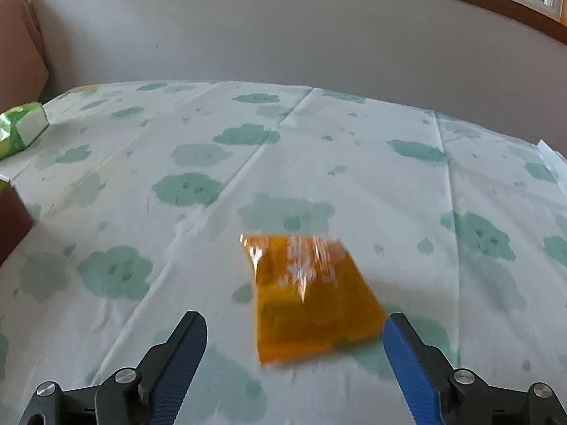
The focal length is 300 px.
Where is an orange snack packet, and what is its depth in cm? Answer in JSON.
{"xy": [317, 303], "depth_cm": 14.0}
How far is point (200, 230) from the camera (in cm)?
20.2
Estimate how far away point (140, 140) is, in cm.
30.5
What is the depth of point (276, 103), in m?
0.36
